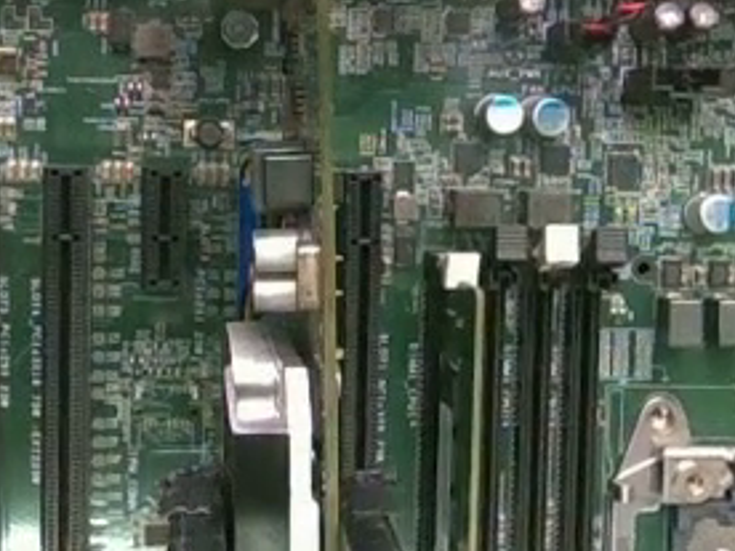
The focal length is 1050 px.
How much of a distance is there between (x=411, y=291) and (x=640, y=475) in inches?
2.52

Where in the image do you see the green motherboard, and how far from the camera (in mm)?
[99, 86], 214 mm

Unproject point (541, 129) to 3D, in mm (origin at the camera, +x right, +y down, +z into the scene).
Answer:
(35, -31, 222)

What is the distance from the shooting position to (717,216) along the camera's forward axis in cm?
23.0

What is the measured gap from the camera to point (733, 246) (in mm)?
239

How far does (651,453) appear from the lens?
24.2 cm

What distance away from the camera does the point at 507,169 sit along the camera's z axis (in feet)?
0.754

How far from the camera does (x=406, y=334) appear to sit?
9.08 inches

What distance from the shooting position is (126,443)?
22.4cm

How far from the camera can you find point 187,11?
21.6cm

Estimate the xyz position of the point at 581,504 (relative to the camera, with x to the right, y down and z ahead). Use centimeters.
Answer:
(4.5, 4.9, 23.9)

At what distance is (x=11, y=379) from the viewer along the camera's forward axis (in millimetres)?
218

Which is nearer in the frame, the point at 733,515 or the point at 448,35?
the point at 448,35

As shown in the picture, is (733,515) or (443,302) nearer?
(443,302)

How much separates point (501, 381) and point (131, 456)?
0.080 meters

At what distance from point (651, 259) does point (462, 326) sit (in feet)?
0.174

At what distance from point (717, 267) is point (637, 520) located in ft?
0.189

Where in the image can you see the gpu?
[275, 443]
